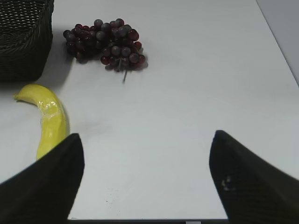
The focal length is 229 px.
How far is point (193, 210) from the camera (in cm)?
29.6
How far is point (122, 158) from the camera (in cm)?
34.0
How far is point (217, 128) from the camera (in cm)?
36.7
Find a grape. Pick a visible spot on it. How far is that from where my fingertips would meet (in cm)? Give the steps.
Where the fingertips would meet: pixel (148, 151), depth ≈ 12.1 cm
Grape: pixel (106, 45), depth ≈ 45.2 cm
Ahead = object depth − fingertip depth = 45.2 − 12.1 = 33.1 cm
Right of the fingertips ≈ -8.5 cm
Down from the fingertips ≈ -14.1 cm
Distance = √(ahead² + right² + down²) = √(33.1² + (-8.5)² + (-14.1)²) = 37.0 cm
